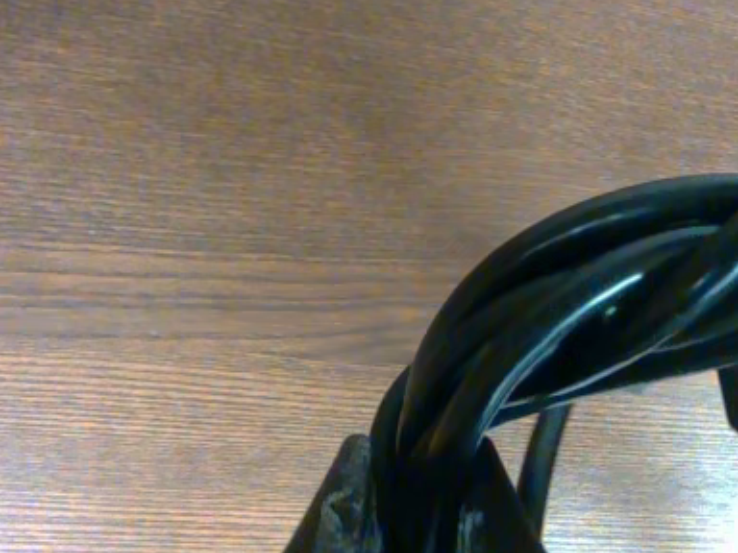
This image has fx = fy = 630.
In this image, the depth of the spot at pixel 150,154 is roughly 22.0 centimetres.
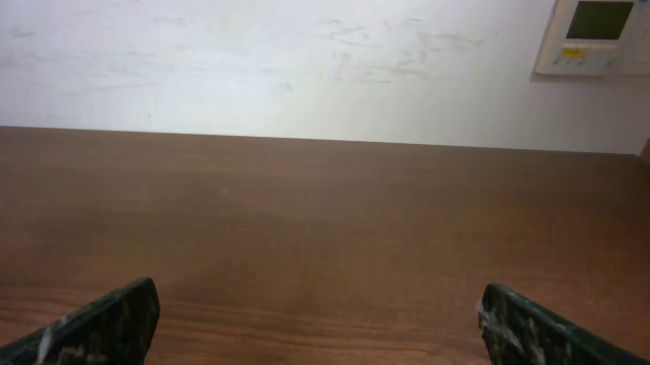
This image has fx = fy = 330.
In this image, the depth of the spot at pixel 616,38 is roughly 50.3 centimetres.
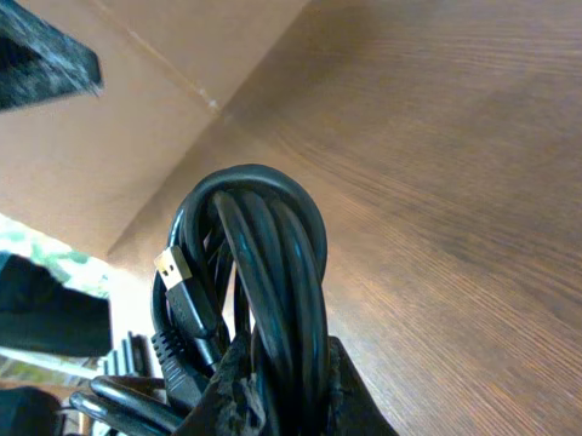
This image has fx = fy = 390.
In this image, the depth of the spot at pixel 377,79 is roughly 48.4 centimetres.
